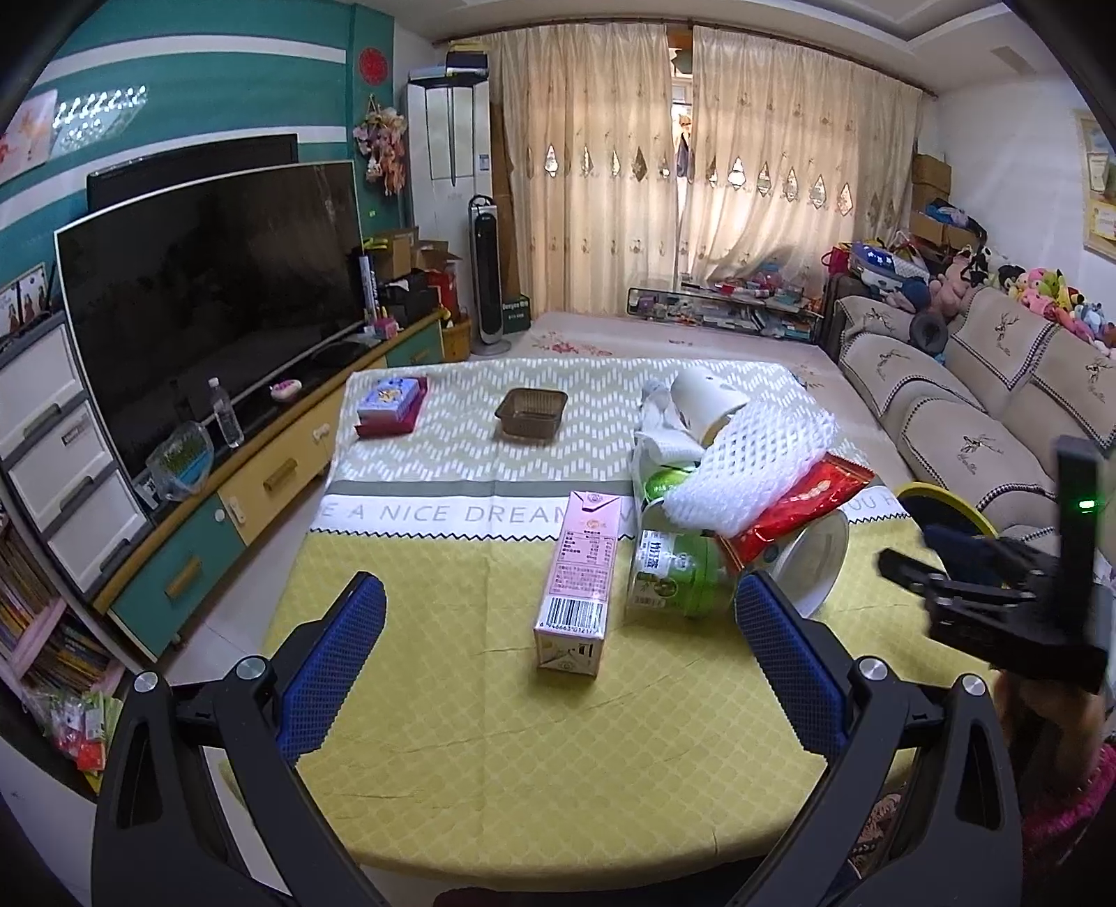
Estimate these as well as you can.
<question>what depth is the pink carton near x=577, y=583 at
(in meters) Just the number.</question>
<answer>0.248</answer>
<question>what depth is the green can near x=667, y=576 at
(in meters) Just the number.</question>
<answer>0.257</answer>
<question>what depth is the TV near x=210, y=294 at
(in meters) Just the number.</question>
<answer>1.058</answer>
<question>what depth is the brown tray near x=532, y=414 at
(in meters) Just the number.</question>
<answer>0.461</answer>
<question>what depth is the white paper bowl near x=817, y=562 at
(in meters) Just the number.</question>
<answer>0.266</answer>
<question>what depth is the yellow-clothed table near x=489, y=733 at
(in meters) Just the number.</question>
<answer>0.213</answer>
